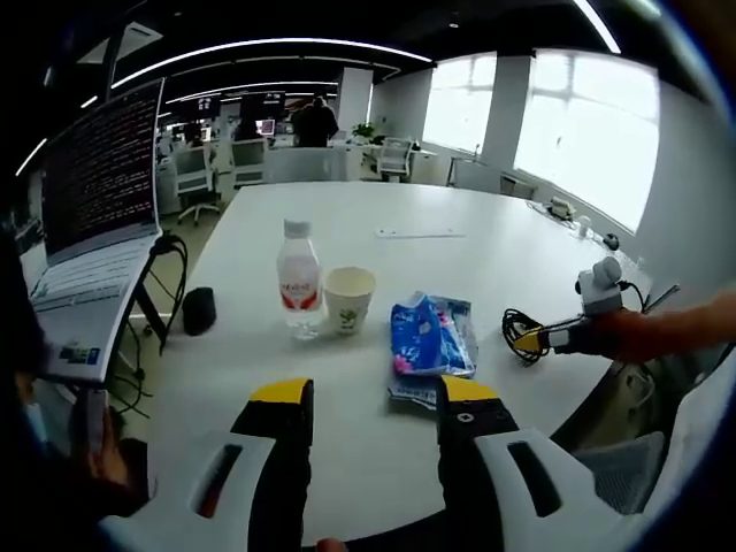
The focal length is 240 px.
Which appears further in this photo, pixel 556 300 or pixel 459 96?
pixel 459 96

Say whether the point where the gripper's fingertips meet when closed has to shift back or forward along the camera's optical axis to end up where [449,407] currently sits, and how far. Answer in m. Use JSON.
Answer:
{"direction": "back", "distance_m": 0.042}

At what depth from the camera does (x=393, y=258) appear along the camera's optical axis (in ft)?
1.807

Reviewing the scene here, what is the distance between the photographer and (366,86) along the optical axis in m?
4.819

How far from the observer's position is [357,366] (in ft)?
1.004

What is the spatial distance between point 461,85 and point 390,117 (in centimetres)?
255.0

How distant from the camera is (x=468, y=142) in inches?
126.65

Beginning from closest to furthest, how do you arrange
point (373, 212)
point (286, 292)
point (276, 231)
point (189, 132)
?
point (286, 292) < point (276, 231) < point (373, 212) < point (189, 132)

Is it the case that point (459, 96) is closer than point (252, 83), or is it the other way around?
point (459, 96)

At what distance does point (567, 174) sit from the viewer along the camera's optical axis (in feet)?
6.048

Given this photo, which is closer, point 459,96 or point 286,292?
point 286,292

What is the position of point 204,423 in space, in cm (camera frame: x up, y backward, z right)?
(-17.6, -19.2, -20.1)

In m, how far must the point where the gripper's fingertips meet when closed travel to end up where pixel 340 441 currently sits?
0.164

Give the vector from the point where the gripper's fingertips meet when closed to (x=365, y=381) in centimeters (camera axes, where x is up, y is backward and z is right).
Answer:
(-8.6, -16.4, -1.0)

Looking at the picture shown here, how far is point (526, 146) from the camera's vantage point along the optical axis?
7.424 ft

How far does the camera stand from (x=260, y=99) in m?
2.322

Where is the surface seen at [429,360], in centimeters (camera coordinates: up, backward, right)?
(-10.9, -28.7, 6.8)

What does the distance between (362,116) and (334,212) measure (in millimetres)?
5894

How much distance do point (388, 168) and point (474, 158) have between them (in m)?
1.317

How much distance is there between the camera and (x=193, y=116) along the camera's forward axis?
2.060 m

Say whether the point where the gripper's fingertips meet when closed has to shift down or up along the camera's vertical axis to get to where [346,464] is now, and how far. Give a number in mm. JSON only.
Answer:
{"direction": "down", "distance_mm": 147}

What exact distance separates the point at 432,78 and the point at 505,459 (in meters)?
5.422

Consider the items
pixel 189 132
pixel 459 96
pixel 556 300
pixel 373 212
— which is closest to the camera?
pixel 556 300

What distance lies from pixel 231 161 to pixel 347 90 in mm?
4355

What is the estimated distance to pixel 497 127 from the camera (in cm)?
256.7

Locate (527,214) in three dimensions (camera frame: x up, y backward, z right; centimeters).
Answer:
(33.2, -113.7, 84.9)

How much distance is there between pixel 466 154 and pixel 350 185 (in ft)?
9.945
